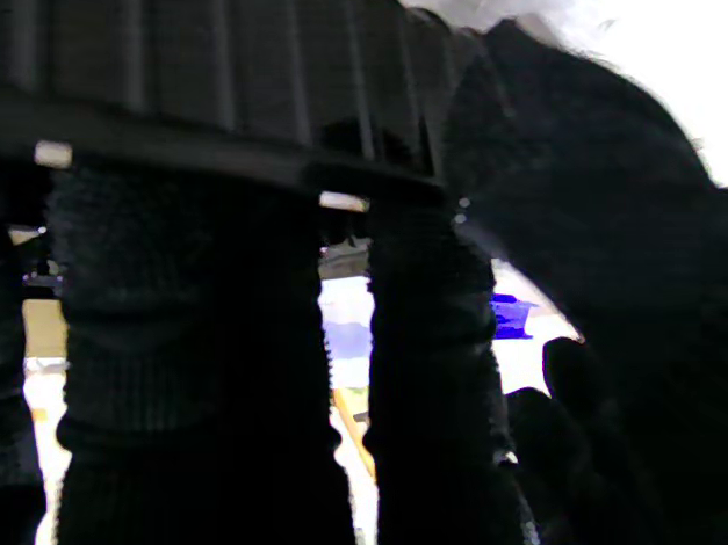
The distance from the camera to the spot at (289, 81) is 0.085 m.
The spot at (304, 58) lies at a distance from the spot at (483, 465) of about 0.074 m.
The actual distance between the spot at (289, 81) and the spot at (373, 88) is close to 0.016 m.
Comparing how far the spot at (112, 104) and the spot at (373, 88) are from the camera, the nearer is the spot at (112, 104).
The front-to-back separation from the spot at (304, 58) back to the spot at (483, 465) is 0.029 m.
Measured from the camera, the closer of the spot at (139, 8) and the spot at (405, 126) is the spot at (139, 8).
